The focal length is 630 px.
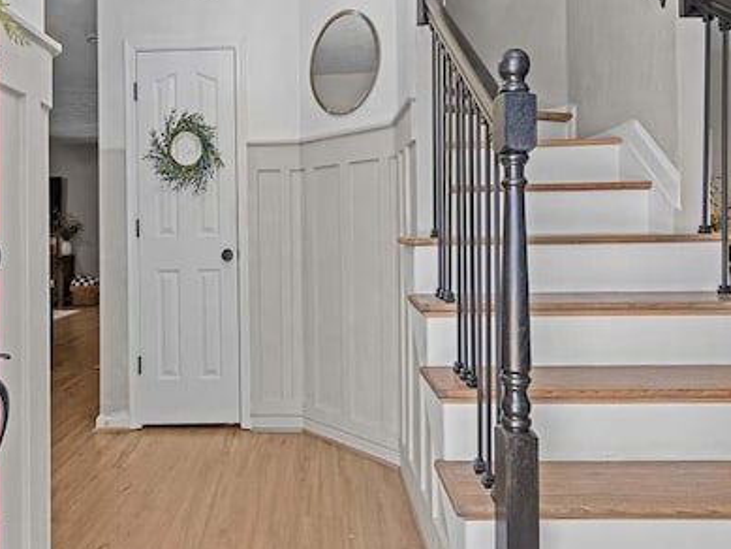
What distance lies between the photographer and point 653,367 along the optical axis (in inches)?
74.9

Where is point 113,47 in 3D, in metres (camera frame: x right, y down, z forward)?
(-1.44, -1.29, 3.43)

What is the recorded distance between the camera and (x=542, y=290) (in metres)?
2.24

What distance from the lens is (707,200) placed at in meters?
2.37

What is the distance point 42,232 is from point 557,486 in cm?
138

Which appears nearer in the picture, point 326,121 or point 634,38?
point 634,38

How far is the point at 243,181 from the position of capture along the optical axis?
3.49m

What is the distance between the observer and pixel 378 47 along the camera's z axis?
9.86 ft

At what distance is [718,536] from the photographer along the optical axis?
1436mm

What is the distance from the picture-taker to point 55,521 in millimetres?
2337

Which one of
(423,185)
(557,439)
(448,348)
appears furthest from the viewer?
(423,185)

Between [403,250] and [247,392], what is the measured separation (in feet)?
4.51

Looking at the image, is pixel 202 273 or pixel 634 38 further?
pixel 202 273

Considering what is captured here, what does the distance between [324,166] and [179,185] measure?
836 millimetres

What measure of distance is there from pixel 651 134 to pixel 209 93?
7.37 feet

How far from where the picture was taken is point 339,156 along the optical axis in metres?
3.28

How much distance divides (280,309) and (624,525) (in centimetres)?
239

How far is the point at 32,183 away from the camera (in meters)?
1.46

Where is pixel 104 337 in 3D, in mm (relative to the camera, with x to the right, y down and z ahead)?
(-1501, 360, 3517)

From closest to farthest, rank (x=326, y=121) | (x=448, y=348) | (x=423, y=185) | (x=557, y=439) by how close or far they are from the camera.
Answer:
(x=557, y=439), (x=448, y=348), (x=423, y=185), (x=326, y=121)

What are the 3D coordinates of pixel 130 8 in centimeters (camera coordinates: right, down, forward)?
(-134, -152, 342)

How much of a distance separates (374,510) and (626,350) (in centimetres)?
117

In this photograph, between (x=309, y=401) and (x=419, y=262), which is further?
(x=309, y=401)
